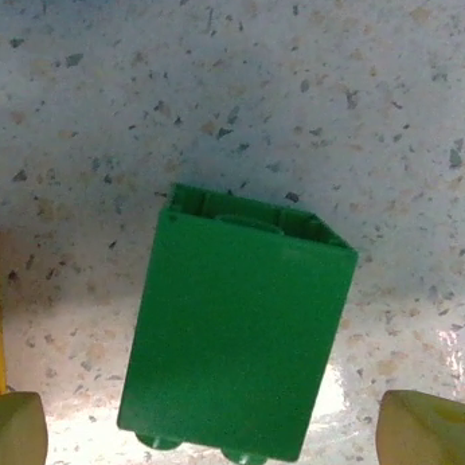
- How far sideways must you move the gripper to be aligned with the green lego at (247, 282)?
- The side offset from the fingertips to the green lego works out to 0.6 cm right.
- Looking at the wrist feed, should the fingers be moved up or down to point at the green lego?
- To face the green lego head-on, the arm should shift in its camera frame up.
